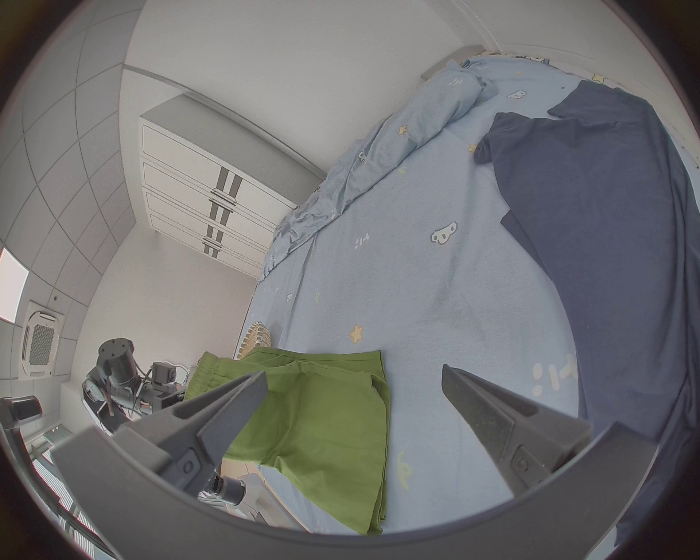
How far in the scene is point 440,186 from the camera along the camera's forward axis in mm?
334

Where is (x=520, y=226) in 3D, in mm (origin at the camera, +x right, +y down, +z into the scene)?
(224, -70, 188)

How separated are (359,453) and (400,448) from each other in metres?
0.059

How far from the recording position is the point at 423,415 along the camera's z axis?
0.195 m

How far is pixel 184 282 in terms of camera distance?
228.8 centimetres

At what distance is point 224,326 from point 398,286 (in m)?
3.210

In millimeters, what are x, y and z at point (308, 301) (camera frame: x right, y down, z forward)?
(-123, 63, 570)

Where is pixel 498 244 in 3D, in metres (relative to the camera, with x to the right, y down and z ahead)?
(0.201, -0.049, 0.210)

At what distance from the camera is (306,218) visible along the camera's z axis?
2.734ft

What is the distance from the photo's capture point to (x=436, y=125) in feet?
1.292

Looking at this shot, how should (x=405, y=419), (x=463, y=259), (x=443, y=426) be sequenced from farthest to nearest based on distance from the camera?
1. (x=463, y=259)
2. (x=405, y=419)
3. (x=443, y=426)

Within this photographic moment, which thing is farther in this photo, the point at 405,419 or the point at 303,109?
the point at 303,109

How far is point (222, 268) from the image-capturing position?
7.834ft

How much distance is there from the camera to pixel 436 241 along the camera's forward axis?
29.6 cm

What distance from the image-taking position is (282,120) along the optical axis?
1.200 m

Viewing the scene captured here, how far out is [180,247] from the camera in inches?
80.67

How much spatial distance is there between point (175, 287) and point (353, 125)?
313.7cm

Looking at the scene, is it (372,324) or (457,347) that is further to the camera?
(372,324)

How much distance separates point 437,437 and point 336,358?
0.219 metres

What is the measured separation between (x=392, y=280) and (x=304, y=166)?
1.671 meters

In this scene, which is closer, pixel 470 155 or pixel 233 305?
pixel 470 155

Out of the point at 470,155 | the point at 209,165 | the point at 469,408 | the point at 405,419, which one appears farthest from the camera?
the point at 209,165

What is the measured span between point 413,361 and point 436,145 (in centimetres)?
50.6
